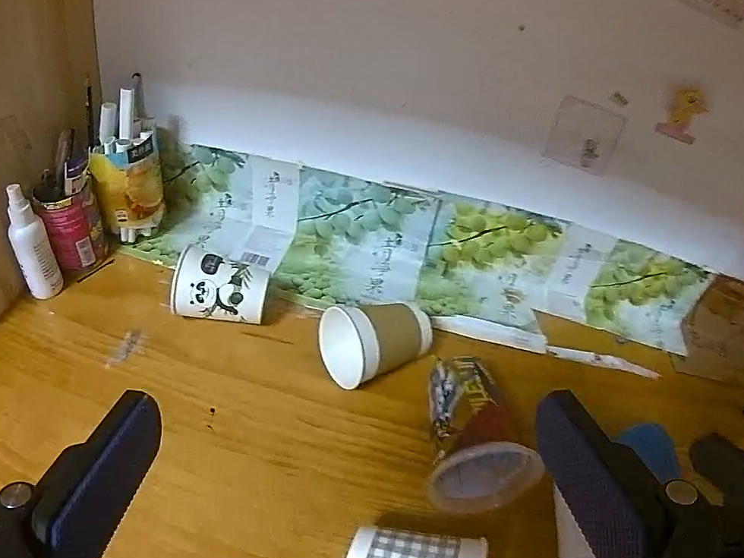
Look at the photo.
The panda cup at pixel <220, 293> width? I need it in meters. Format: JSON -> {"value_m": 0.06}
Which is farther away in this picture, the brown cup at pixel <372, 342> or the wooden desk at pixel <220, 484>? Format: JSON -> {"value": "brown cup"}
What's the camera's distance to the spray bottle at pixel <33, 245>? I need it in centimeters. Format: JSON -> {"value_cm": 40}
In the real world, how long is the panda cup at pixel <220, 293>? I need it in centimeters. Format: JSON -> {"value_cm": 9}
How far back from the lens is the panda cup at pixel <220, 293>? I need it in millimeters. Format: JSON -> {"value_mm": 413}
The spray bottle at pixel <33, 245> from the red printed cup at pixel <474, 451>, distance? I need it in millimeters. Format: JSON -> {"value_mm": 440}
